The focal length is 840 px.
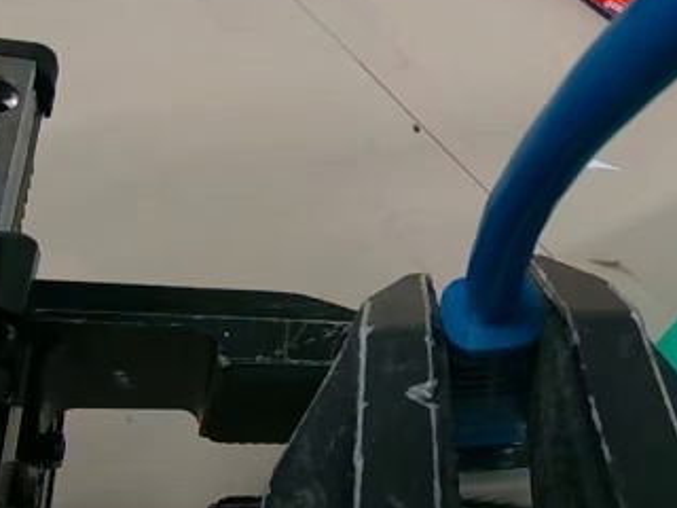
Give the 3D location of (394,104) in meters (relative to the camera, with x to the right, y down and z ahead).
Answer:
(0.021, -0.056, 0.311)

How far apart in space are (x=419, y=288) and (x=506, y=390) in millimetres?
14

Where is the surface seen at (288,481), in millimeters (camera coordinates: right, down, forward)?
(-4, 18, 66)

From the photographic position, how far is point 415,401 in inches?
2.74

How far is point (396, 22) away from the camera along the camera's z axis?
0.352 meters

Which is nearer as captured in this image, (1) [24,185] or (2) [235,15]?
(1) [24,185]

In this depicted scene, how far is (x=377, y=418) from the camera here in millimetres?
68

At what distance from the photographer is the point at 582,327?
7.6 centimetres

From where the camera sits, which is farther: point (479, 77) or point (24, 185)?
point (479, 77)

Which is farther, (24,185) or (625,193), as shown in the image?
(625,193)

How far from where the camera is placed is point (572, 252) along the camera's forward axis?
10.36 inches

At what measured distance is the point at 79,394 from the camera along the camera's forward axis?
0.121 m

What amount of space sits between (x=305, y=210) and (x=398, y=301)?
7.20 inches

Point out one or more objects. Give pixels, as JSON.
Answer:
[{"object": "blue cable", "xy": [661, 39]}]

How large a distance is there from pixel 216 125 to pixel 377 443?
0.773 ft

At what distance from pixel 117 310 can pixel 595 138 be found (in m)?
0.074

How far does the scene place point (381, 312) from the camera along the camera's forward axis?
0.266ft

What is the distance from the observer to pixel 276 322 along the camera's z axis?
11.8 cm
